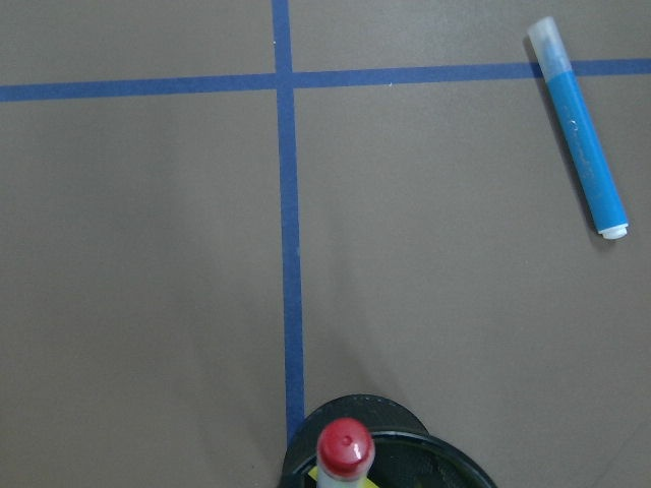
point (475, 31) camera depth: 11.3 inches
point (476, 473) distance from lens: 6.8 inches
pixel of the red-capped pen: (345, 449)
